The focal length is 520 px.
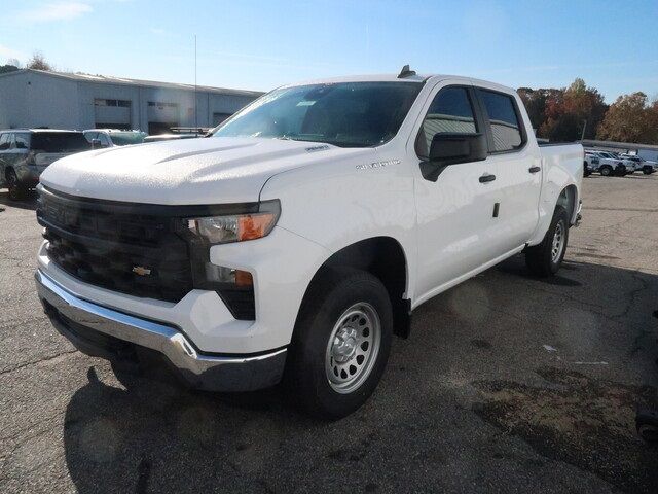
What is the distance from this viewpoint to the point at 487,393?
3.23 meters

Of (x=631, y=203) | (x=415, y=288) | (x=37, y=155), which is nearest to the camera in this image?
(x=415, y=288)

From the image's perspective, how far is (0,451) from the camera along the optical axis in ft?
8.39

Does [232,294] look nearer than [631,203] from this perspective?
Yes

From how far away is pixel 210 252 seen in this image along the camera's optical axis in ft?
7.27

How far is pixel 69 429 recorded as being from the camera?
274 centimetres

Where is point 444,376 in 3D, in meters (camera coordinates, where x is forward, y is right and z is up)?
(3.45, 0.77, -0.86)

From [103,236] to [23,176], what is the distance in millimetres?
11464

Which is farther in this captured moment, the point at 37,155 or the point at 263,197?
the point at 37,155

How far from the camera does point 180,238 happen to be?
2.23 metres

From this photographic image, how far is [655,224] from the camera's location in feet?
36.3

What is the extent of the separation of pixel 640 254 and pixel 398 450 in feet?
22.0

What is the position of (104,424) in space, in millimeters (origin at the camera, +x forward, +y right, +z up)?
(2791, -1212, -957)

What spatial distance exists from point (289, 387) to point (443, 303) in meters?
2.73

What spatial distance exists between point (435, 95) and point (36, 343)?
332 cm

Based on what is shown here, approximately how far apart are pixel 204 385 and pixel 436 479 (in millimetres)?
1162

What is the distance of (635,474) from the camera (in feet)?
8.13

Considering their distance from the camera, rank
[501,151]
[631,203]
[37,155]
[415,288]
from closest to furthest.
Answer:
[415,288] → [501,151] → [37,155] → [631,203]

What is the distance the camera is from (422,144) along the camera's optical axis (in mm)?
3236

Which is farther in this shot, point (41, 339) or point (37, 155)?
point (37, 155)

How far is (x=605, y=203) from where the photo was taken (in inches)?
623

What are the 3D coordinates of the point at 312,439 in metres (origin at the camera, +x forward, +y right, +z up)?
(2.70, -0.09, -1.00)

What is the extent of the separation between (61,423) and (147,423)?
456 millimetres
